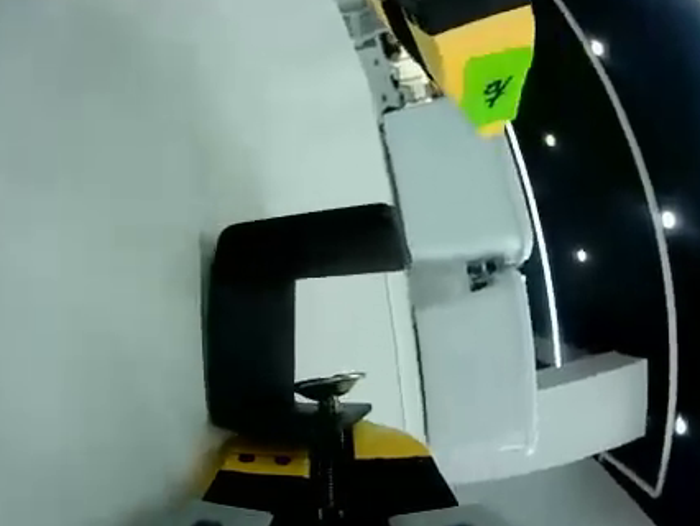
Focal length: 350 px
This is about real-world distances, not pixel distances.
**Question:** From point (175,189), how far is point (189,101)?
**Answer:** Approx. 35 millimetres

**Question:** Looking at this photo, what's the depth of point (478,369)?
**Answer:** Approx. 654 millimetres

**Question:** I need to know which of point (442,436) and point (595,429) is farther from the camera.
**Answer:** Point (595,429)

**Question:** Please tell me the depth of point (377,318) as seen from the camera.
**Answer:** Approx. 339 millimetres

